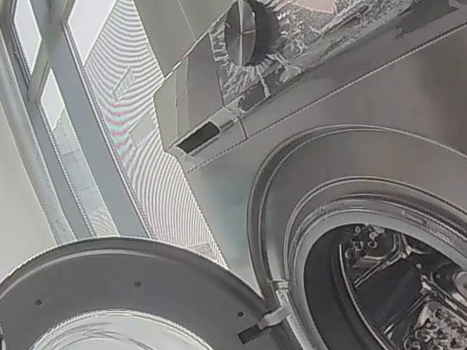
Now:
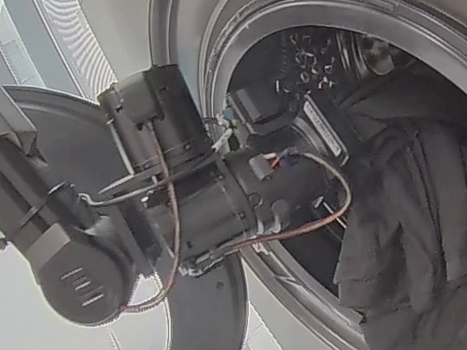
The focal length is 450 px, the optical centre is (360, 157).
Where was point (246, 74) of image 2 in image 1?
[320, 245]
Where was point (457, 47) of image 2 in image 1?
[461, 246]
